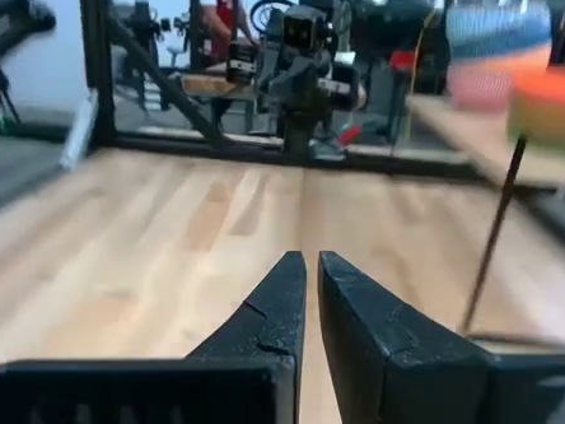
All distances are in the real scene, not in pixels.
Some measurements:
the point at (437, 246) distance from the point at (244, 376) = 51.2cm
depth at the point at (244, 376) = 3.5cm
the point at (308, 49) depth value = 52.5cm
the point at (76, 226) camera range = 49.3cm
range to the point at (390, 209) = 60.4cm
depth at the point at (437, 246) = 50.9cm
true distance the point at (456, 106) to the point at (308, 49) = 21.5cm
